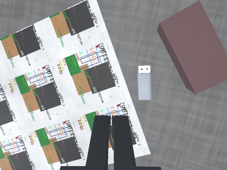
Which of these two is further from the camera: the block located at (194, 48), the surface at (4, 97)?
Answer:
Farther: the surface at (4, 97)
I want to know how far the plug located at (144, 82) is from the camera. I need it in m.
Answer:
The camera is 0.217 m from the plug located at (144, 82).
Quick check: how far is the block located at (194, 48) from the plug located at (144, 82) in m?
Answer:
Around 0.068 m.
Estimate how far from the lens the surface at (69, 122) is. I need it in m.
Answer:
The depth is 0.248 m.
